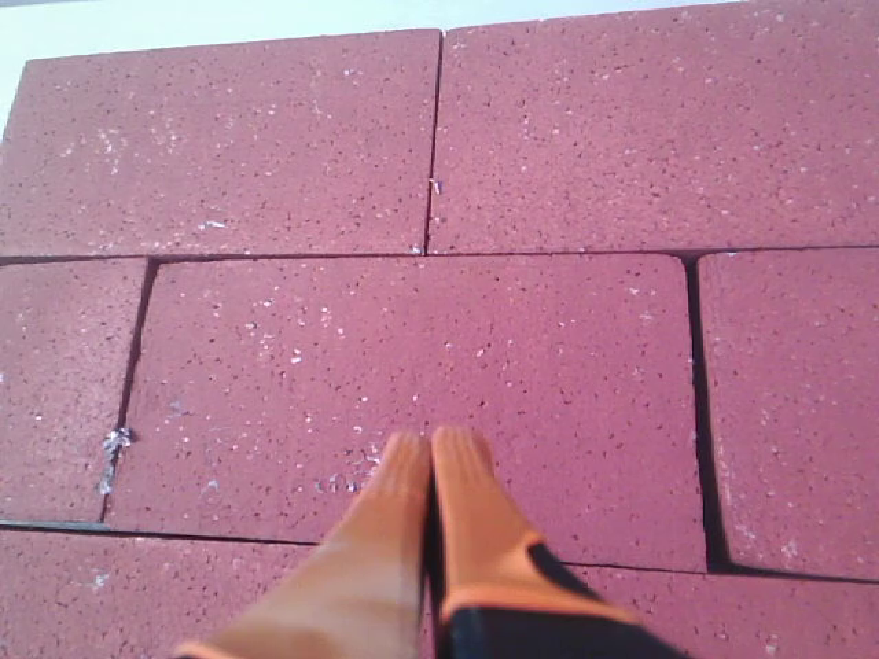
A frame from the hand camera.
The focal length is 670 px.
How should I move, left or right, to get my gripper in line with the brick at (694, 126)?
right
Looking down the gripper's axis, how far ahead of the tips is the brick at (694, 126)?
19.1 centimeters
